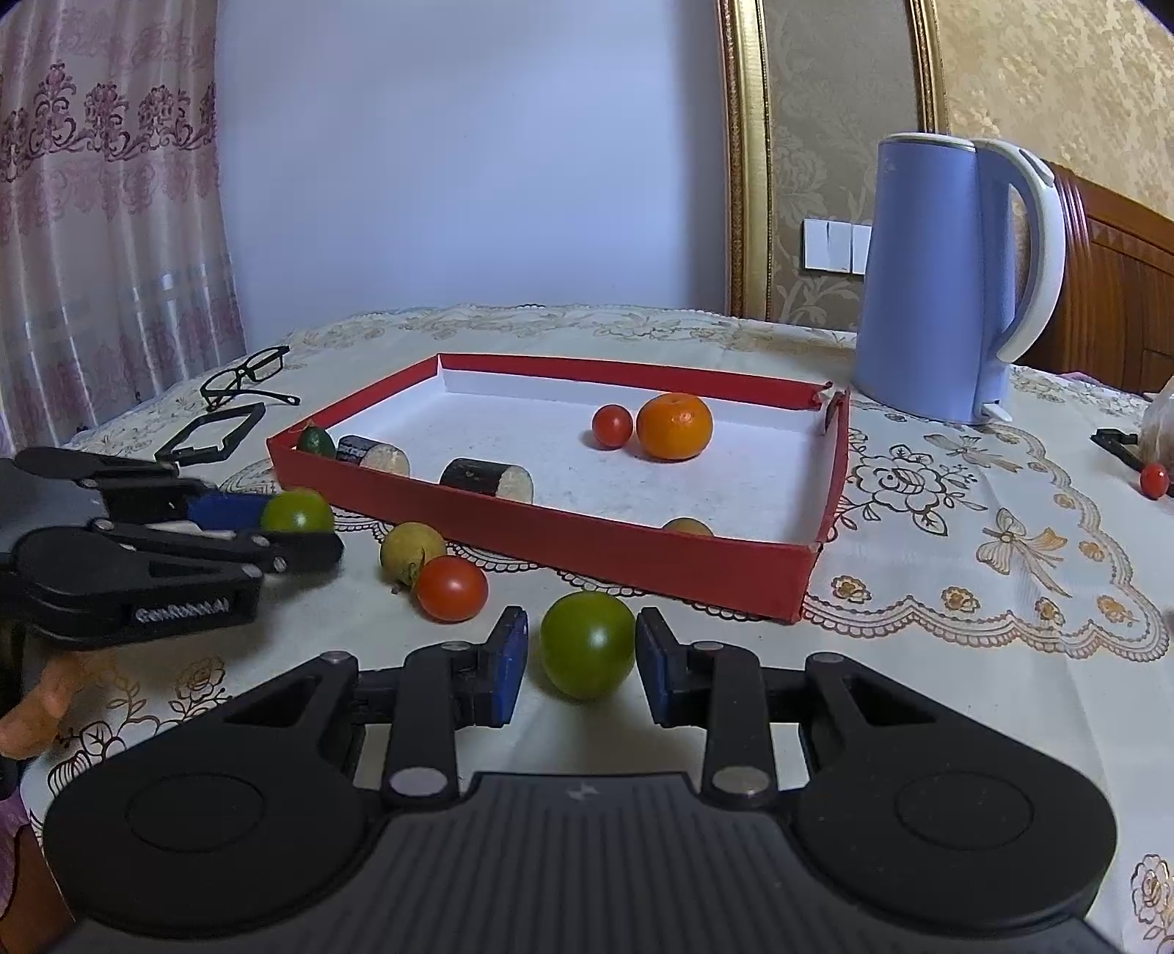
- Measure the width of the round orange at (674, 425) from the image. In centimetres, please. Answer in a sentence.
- Side to side, the width of the round orange at (674, 425) is about 4.5 centimetres.
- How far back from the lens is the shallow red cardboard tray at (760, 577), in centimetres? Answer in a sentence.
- The shallow red cardboard tray at (760, 577) lies at roughly 19.1 centimetres from the camera.
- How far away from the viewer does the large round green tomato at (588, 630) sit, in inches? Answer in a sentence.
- The large round green tomato at (588, 630) has a depth from the camera of 5.7 inches.
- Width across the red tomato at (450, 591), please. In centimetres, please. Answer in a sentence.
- In reality, the red tomato at (450, 591) is 2.8 centimetres wide.
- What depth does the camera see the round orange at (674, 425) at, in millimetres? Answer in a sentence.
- The distance from the camera to the round orange at (674, 425) is 306 millimetres.
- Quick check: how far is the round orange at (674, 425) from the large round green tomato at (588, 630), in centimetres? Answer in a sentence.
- A straight line from the round orange at (674, 425) to the large round green tomato at (588, 630) would be 18.5 centimetres long.
